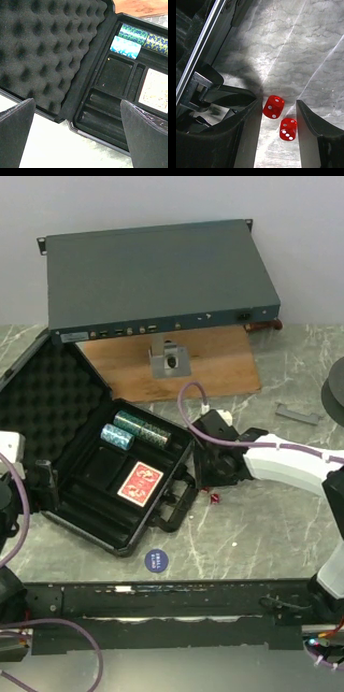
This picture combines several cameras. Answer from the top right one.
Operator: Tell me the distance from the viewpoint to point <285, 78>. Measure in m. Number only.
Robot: 0.149
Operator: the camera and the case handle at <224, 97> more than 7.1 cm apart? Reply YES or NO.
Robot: YES
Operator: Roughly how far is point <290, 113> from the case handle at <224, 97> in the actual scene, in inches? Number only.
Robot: 2.9
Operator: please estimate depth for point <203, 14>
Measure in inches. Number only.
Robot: 3.9
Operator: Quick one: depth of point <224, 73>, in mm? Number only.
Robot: 165
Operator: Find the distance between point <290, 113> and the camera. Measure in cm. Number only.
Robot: 16.5
